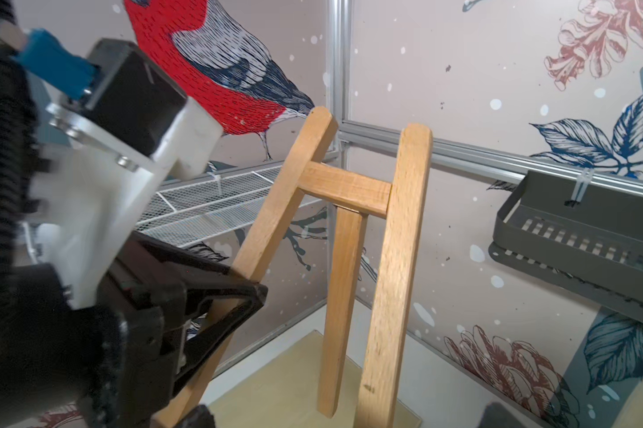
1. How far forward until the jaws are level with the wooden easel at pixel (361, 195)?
12 cm or so.
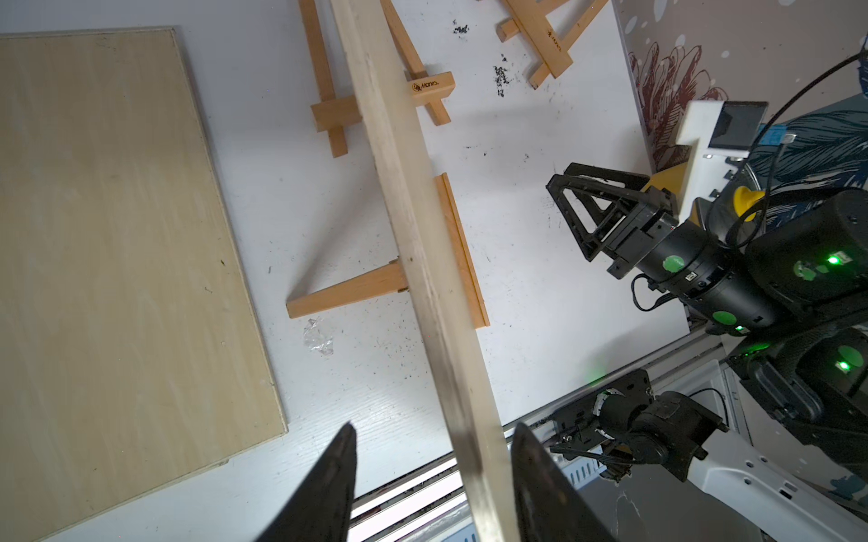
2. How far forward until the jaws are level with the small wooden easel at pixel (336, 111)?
33 cm or so.
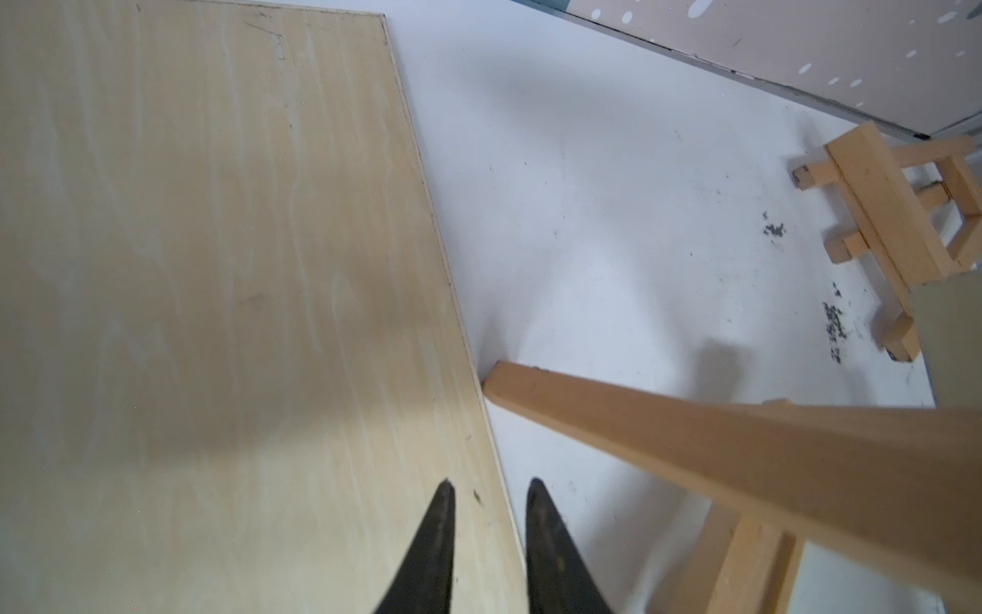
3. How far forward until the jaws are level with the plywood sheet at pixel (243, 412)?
5 cm or so.
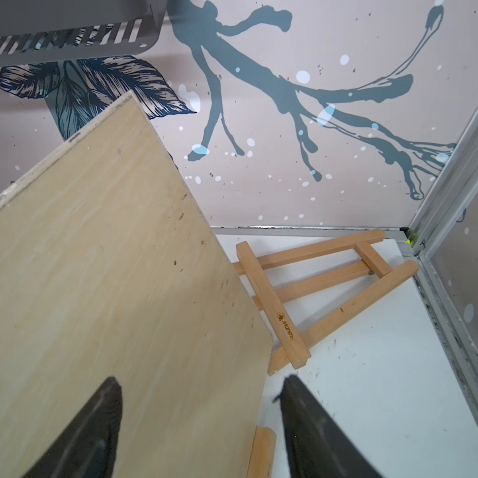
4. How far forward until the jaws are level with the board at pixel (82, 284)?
5 cm or so.
